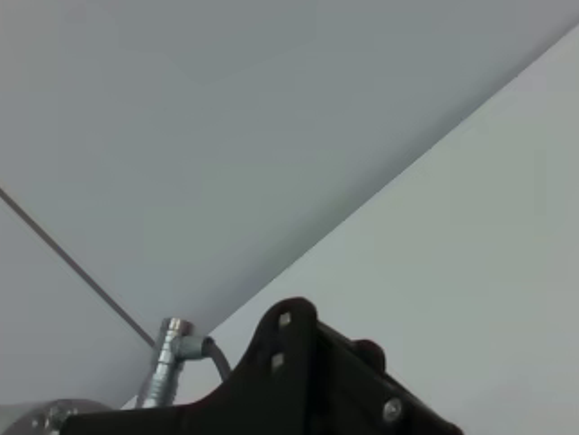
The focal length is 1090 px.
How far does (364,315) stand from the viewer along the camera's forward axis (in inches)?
24.57

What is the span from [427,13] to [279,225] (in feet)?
0.562

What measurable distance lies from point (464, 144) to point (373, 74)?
3.02 inches

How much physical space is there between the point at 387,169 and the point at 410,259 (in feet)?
0.385

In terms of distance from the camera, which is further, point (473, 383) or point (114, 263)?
point (114, 263)

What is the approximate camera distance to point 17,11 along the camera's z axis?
62.5 centimetres

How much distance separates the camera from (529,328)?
0.536m

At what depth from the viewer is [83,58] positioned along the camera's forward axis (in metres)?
0.648

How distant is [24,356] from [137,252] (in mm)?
98

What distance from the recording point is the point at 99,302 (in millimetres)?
712

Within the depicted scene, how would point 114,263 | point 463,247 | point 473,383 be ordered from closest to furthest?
point 473,383, point 463,247, point 114,263

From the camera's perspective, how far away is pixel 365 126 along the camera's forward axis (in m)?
0.723

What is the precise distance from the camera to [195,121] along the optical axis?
0.685 m

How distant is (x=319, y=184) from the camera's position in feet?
2.392

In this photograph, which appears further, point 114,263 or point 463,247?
point 114,263

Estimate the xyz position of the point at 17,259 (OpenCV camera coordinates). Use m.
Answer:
(-0.168, 0.026, 0.684)

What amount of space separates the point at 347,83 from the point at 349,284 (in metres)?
0.139

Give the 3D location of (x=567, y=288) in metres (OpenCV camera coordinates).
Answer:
(0.139, 0.036, 0.542)

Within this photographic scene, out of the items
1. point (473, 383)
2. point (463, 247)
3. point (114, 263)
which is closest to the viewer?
point (473, 383)

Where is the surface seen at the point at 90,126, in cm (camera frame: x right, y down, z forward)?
(-12.1, -5.5, 66.5)

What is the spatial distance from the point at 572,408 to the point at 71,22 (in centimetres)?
35.6

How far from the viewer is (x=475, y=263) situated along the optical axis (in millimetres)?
599
